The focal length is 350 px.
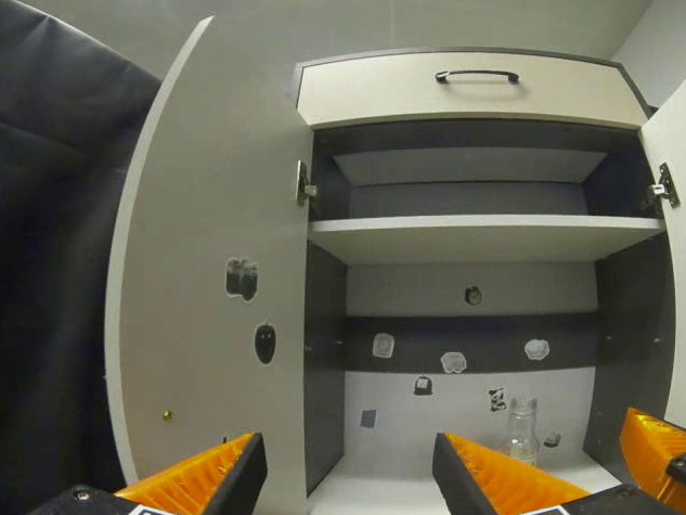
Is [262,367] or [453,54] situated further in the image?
[453,54]

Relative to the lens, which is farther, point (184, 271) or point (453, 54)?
point (453, 54)

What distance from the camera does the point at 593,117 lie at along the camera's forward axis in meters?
0.333

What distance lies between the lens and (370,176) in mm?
603

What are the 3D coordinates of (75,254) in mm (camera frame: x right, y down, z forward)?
(-509, -20, 516)

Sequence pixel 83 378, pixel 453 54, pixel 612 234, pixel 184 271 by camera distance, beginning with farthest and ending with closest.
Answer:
pixel 83 378 → pixel 453 54 → pixel 612 234 → pixel 184 271

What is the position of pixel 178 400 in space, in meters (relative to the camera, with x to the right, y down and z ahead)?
(-0.103, 0.098, 0.180)

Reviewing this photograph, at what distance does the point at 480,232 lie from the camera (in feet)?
1.287

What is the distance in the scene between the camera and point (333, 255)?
1.815 ft

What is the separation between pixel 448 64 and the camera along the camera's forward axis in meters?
0.405

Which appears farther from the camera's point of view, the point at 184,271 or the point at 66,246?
the point at 66,246

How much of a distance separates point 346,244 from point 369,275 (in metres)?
0.163

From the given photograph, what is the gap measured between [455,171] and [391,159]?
0.119 metres

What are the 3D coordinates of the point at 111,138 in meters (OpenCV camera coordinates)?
(-0.519, -0.316, 0.610)

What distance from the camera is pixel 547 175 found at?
0.527 metres

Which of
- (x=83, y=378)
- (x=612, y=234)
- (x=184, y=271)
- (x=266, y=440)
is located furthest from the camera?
(x=83, y=378)

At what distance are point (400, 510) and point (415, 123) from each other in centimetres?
59.0

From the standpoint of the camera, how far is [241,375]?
25.3cm

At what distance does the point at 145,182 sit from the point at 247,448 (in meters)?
0.169

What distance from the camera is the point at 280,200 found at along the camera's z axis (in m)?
0.348

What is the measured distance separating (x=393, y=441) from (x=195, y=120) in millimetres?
615

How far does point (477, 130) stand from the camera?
411mm

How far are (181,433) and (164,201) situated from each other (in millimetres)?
164
